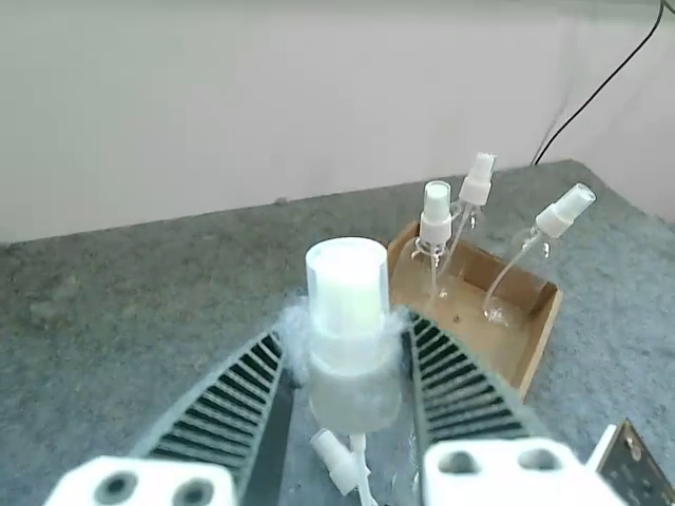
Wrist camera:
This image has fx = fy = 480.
Query: Give me the depth of the spot at pixel 268,69. Measure in centimeters.
Result: 43.6 centimeters
Query: What's the length of the vector from the spot at pixel 454,131 to the spot at pixel 474,344, in centimeters?
Result: 28.2 centimeters
Query: For the spot at pixel 263,73 and the spot at pixel 454,131, whose distance to the camera is larger?
Result: The spot at pixel 454,131
Query: Tell me the distance between the camera and the spot at pixel 56,303. Measure in centimeters.
Result: 39.5 centimeters
